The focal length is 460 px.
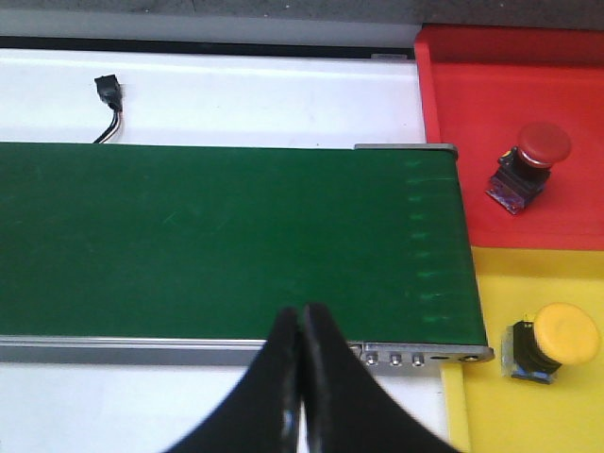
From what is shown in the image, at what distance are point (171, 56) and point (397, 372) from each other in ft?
1.282

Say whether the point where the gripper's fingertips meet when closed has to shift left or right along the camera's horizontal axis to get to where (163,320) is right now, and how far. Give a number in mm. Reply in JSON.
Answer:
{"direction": "left", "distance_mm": 87}

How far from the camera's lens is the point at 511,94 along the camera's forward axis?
0.475 m

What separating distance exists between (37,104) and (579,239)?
1.666 ft

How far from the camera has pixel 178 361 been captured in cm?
33.5

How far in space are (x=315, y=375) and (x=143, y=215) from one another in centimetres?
27.1

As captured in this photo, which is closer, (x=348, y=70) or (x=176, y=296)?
(x=176, y=296)

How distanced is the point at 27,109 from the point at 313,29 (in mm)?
297

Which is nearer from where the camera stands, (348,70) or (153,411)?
(153,411)

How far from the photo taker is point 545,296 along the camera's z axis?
1.207ft

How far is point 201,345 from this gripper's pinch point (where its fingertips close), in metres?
0.190

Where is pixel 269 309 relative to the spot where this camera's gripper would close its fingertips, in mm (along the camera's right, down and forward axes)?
(-22, 28, 179)

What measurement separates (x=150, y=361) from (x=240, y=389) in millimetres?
285

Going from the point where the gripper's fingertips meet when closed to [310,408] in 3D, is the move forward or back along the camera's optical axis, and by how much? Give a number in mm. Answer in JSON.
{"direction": "back", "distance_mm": 28}

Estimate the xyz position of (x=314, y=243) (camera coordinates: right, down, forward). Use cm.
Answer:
(1.1, 2.0, 31.8)

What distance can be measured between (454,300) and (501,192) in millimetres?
147

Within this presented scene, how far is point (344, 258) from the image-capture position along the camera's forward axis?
1.026ft

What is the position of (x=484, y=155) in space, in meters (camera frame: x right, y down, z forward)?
(0.174, -0.056, 0.438)

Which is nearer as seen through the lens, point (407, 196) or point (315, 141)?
point (407, 196)

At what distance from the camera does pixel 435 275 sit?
306mm

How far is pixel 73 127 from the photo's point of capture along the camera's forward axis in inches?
17.88

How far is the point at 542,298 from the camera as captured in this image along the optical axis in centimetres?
36.7

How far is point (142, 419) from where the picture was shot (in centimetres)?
32.7

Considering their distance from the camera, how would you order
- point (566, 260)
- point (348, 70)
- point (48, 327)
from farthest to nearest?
point (348, 70)
point (566, 260)
point (48, 327)

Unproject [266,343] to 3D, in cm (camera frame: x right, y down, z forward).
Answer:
(-0.6, 2.5, 9.3)

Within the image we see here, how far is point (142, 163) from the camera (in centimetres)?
34.9

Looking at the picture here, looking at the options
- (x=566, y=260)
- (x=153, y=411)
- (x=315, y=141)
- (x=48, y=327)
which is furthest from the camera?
(x=315, y=141)
